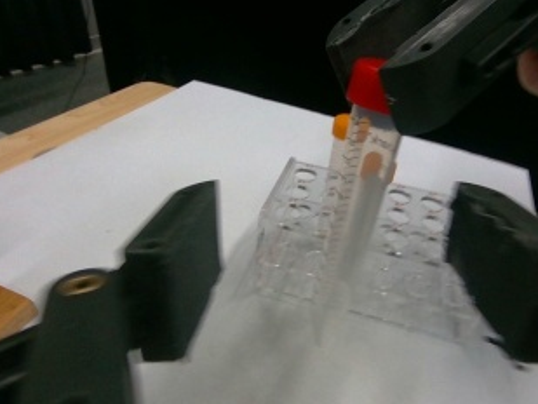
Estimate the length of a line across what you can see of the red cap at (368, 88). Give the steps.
Physical span ~ 1.4 cm
Edge pixels: (368, 58), (368, 108)
Span in the image = 108 - 58 = 50 px
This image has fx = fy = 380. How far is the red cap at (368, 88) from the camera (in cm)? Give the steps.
Distance from the camera = focal length * physical span / span in the image = 380 * 1.4 / 50 = 10.6 cm
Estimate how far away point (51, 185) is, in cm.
35.6
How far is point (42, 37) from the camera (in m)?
2.023
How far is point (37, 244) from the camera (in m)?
0.295
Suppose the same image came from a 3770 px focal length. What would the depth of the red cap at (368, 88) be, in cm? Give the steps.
Distance from the camera = focal length * physical span / span in the image = 3770 * 1.4 / 50 = 105.6 cm
